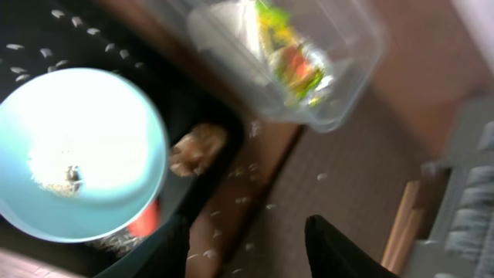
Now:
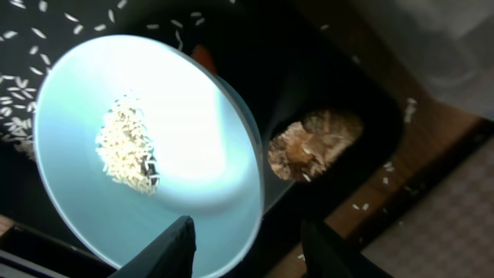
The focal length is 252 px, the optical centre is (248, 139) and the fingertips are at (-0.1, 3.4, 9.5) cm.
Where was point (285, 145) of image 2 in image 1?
[179, 151]
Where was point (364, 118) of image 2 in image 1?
[227, 129]
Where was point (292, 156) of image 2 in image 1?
[185, 158]
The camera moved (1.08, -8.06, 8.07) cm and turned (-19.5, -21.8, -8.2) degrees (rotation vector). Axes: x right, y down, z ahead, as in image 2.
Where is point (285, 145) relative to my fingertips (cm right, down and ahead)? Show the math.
Match in image 1: (179, 151)
Lens distortion: small
With the camera's turn undone = (179, 151) rotated by (19.5, 21.8, 8.2) degrees = (282, 60)
Disparity in y = 60 - 145 = -85 px
Pixels from centre = 60 - 139 = -79 px
Depth = (focal length * move down - pixels from centre * move ahead) / disparity = (252 * (-8.06) - (-79) * 8.07) / (-85) = (-2031.12 - (-637.53)) / (-85) = -1393.59 / (-85) = 16.4 cm
Right of the camera = (x - centre x) * depth / focal length = (285 - 248) * 16.4 / 252 = 2.4 cm
Down from the camera = (y - centre y) * depth / focal length = (145 - 139) * 16.4 / 252 = 0.4 cm
Offset = (right, down, depth) - fingertips = (2.4, 0.4, 16.4) - (-0.1, 3.4, 9.5) = (2.5, -3.0, 6.9) cm
Between the fingers? no
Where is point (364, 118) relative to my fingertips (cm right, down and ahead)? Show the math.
Match in image 1: (227, 129)
Lens distortion: small
With the camera's turn undone = (227, 129) rotated by (19.5, 21.8, 8.2) degrees = (337, 39)
Disparity in y = 39 - 118 = -79 px
Pixels from centre = 39 - 139 = -100 px
Depth = (focal length * move down - pixels from centre * move ahead) / disparity = (252 * (-8.06) - (-100) * 8.07) / (-79) = (-2031.12 - (-807)) / (-79) = -1224.12 / (-79) = 15.5 cm
Right of the camera = (x - centre x) * depth / focal length = (364 - 248) * 15.5 / 252 = 7.1 cm
Down from the camera = (y - centre y) * depth / focal length = (118 - 139) * 15.5 / 252 = -1.3 cm
Offset = (right, down, depth) - fingertips = (7.1, -1.3, 15.5) - (-0.1, 3.4, 9.5) = (7.2, -4.7, 6.0) cm
Between the fingers? no
